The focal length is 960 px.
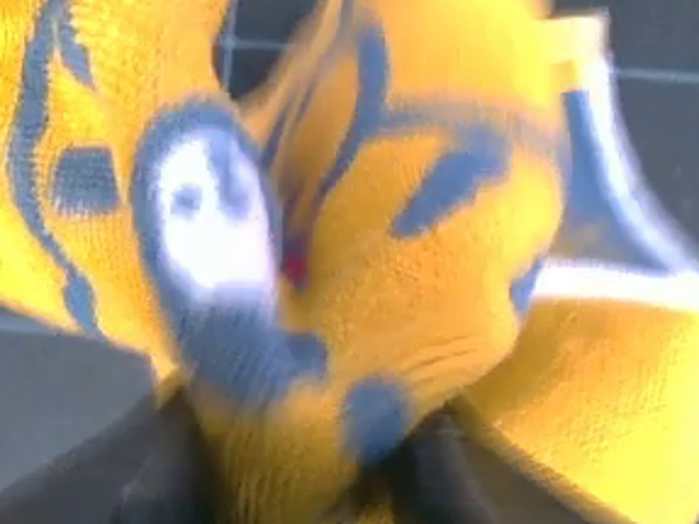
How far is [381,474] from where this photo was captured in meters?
0.117

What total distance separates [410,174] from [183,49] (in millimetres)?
34

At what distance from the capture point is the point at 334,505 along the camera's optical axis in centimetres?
11.6

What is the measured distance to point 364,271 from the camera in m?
0.120

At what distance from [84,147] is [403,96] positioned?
0.044m

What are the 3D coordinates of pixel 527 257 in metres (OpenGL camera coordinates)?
(0.024, 0.001, -0.129)

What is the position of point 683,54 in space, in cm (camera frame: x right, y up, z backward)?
(11.5, 7.2, -33.3)

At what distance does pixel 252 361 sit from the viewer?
114mm

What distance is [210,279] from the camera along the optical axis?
11.4 centimetres

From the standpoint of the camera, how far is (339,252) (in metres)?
0.123

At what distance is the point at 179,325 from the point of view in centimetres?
11.6

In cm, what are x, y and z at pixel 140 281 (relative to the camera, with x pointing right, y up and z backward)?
(-2.7, -0.2, -12.0)

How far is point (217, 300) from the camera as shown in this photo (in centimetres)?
11.4

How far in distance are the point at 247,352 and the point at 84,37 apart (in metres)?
0.045

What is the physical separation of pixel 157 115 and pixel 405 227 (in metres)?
0.034

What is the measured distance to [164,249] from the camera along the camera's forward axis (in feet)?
0.380
